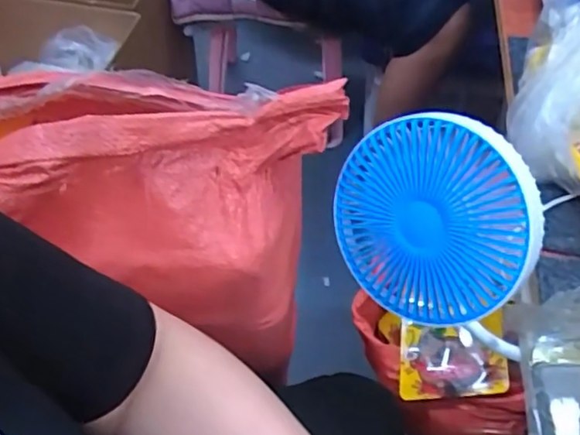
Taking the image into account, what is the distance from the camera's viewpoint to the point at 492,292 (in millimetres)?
440

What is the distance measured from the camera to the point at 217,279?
0.48 meters

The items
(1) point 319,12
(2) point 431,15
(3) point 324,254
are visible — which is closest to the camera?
(2) point 431,15

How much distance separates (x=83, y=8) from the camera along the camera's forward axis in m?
1.11

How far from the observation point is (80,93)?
1.584ft

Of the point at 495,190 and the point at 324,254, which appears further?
the point at 324,254

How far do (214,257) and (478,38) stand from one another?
0.91 m

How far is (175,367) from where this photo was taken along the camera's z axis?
1.138 ft

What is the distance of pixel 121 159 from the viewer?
441 millimetres

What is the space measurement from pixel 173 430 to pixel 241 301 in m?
0.18

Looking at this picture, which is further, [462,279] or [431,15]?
[431,15]

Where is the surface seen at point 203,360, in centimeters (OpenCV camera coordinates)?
(-5.1, 8.5, 35.5)

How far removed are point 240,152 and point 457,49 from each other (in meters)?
0.86

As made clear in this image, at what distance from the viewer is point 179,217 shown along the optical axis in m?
0.46

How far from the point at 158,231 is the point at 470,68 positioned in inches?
40.06

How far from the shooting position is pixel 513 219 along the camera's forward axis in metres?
0.42

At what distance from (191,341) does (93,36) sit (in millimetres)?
905

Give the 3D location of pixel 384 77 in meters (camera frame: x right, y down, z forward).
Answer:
(0.199, -0.294, 1.252)

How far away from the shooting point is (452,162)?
443 millimetres

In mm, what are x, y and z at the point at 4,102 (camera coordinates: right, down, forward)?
(-233, -94, 487)

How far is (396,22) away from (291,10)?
0.770ft

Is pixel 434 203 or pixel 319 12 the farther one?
pixel 319 12

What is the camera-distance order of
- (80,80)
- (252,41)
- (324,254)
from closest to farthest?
(80,80) < (324,254) < (252,41)
